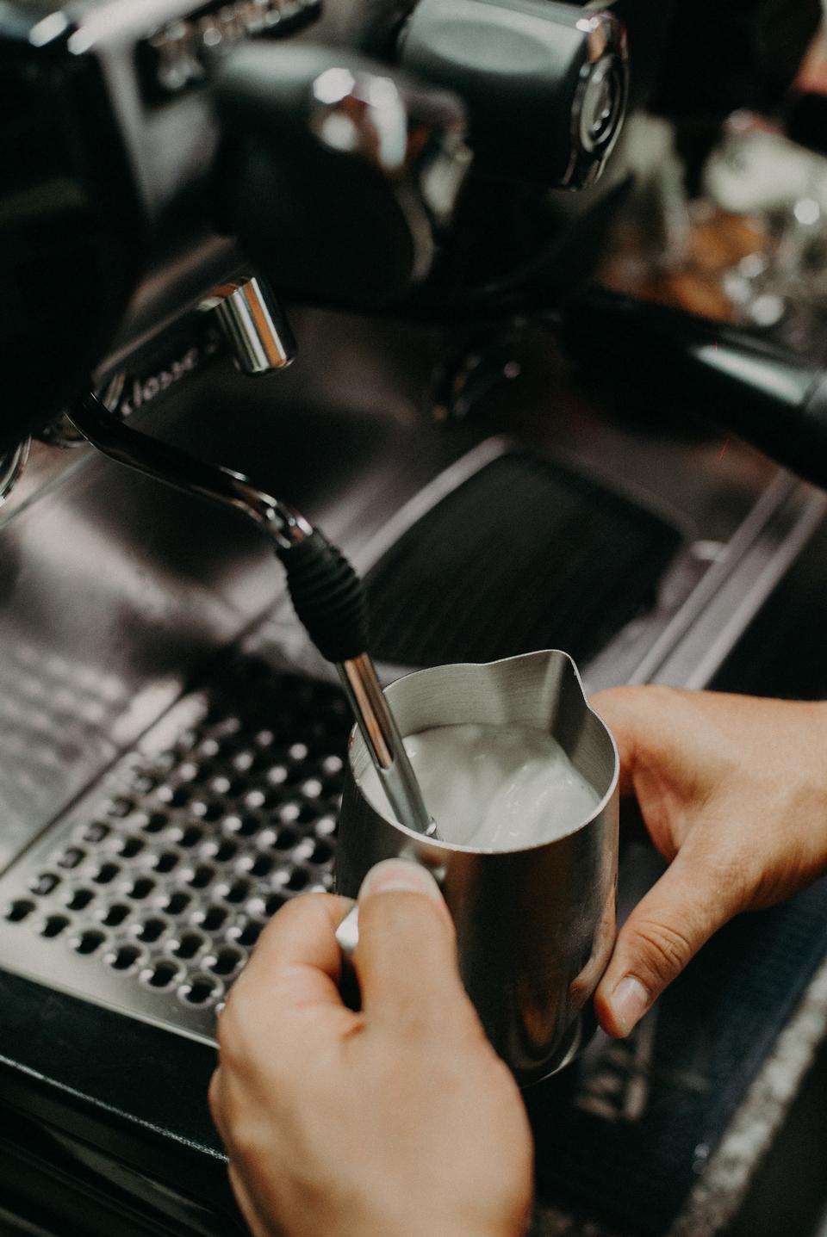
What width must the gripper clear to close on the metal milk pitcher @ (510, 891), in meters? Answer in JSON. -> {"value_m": 0.091}
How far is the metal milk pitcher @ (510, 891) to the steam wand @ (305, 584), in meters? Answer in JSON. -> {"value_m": 0.114}
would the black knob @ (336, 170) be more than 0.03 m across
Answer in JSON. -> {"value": true}
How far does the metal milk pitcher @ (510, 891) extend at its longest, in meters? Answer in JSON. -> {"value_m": 0.136}
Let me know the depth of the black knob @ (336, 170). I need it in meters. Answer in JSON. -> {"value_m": 0.497}
